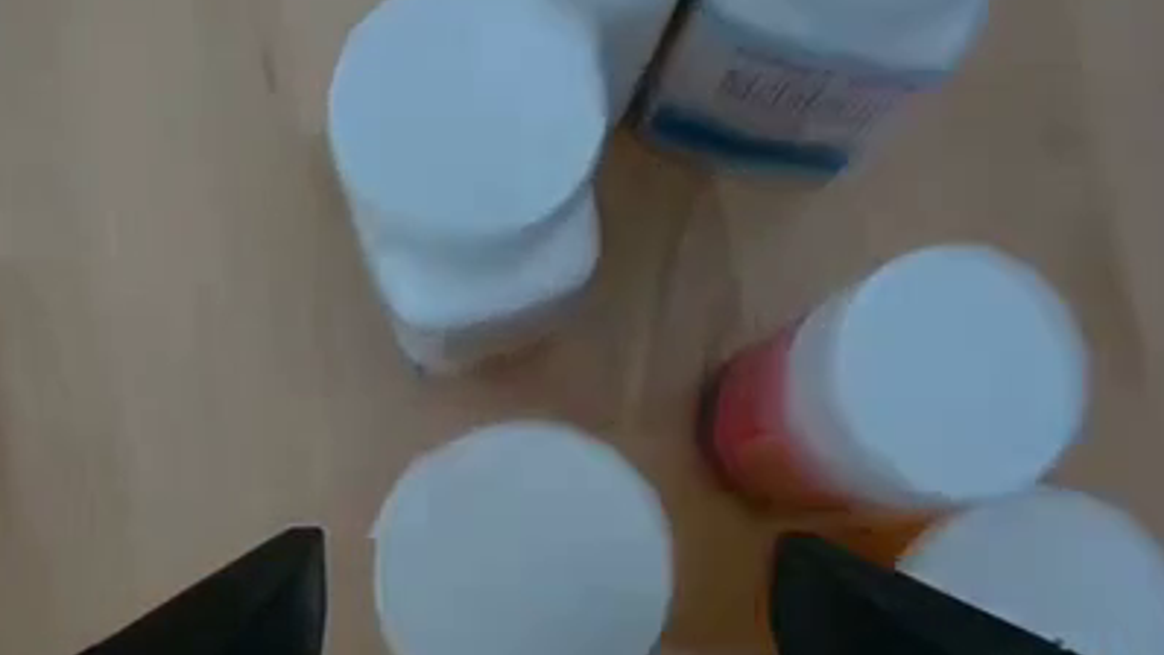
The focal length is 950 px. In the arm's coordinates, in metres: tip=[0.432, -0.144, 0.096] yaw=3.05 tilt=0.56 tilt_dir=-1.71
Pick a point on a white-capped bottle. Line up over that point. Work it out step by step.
White-capped bottle: at (524, 577)
Spot straight below the gripper: (543, 591)
Gap right in the image ≈ -0.003 m
Gap up in the image ≈ 0.002 m
Image right, in the arm's axes = (cos(yaw), sin(yaw)) = (cos(3.05), sin(3.05)) = (-0.996, 0.091)
Image up, in the arm's axes = (-sin(yaw), cos(yaw)) = (-0.091, -0.996)
Move = gap right × image right + gap up × image up = -0.003 × (-0.996, 0.091) + 0.002 × (-0.091, -0.996) = (0.003, -0.002) m
New position = tip + move = (0.432, -0.144) + (0.003, -0.002) = (0.435, -0.146) m
Distance to move = √(0.003² + (-0.002)²) = 0.004 m
Lined up before moving (within 0.02 m)? 0.004 < 0.02, so yes
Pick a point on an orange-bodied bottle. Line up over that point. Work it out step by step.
Orange-bodied bottle: at (899, 390)
Spot straight below the gripper: (543, 591)
Gap right in the image ≈ 0.051 m
Gap up in the image ≈ 0.029 m
Image right, in the arm's axes = (cos(yaw), sin(yaw)) = (cos(3.05), sin(3.05)) = (-0.996, 0.091)
Image up, in the arm's axes = (-sin(yaw), cos(yaw)) = (-0.091, -0.996)
Move = gap right × image right + gap up × image up = 0.051 × (-0.996, 0.091) + 0.029 × (-0.091, -0.996) = (-0.053, -0.024) m
New position = tip + move = (0.432, -0.144) + (-0.053, -0.024) = (0.379, -0.168) m
Distance to move = √((-0.053)² + (-0.024)²) = 0.058 m
Lined up before moving (within 0.02 m)? 0.058 ≥ 0.02, so no
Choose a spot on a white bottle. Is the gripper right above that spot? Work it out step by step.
White bottle: at (469, 153)
Spot straight below the gripper: (543, 591)
Gap right in the image ≈ -0.011 m
Gap up in the image ≈ 0.059 m
Image right, in the arm's axes = (cos(yaw), sin(yaw)) = (cos(3.05), sin(3.05)) = (-0.996, 0.091)
Image up, in the arm's axes = (-sin(yaw), cos(yaw)) = (-0.091, -0.996)
Move = gap right × image right + gap up × image up = -0.011 × (-0.996, 0.091) + 0.059 × (-0.091, -0.996) = (0.006, -0.060) m
New position = tip + move = (0.432, -0.144) + (0.006, -0.060) = (0.438, -0.204) m
Distance to move = √(0.006² + (-0.060)²) = 0.060 m
Lined up (within 0.02 m)? 0.060 ≥ 0.02, so no
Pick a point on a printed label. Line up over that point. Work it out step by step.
Printed label: at (791, 97)
Spot straight below the gripper: (543, 591)
Gap right in the image ≈ 0.050 m
Gap up in the image ≈ 0.093 m
Image right, in the arm's axes = (cos(yaw), sin(yaw)) = (cos(3.05), sin(3.05)) = (-0.996, 0.091)
Image up, in the arm's axes = (-sin(yaw), cos(yaw)) = (-0.091, -0.996)
Move = gap right × image right + gap up × image up = 0.050 × (-0.996, 0.091) + 0.093 × (-0.091, -0.996) = (-0.058, -0.088) m
New position = tip + move = (0.432, -0.144) + (-0.058, -0.088) = (0.374, -0.232) m
Distance to move = √((-0.058)² + (-0.088)²) = 0.105 m
Lined up before moving (within 0.02 m)? 0.105 ≥ 0.02, so no
